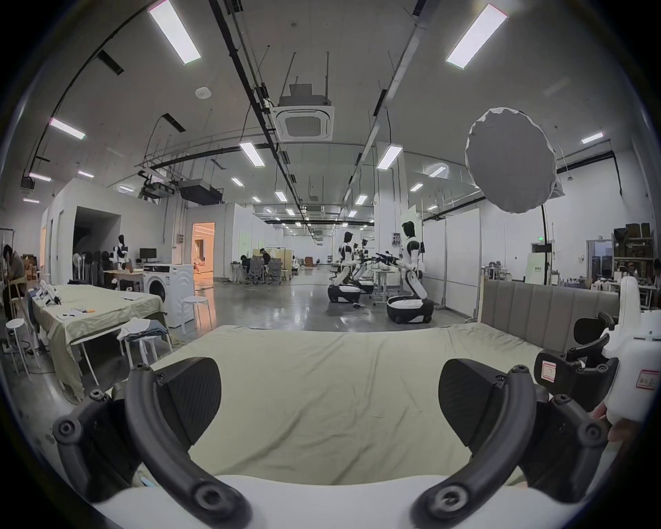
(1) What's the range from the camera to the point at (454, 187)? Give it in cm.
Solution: about 813.0 centimetres
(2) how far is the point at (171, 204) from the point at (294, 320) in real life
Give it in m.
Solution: about 7.042 metres
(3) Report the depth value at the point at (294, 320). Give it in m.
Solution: about 3.070 metres
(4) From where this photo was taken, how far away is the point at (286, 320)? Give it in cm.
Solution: about 306.5 centimetres
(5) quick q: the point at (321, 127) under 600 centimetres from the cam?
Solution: yes
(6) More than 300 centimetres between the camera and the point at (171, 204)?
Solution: yes
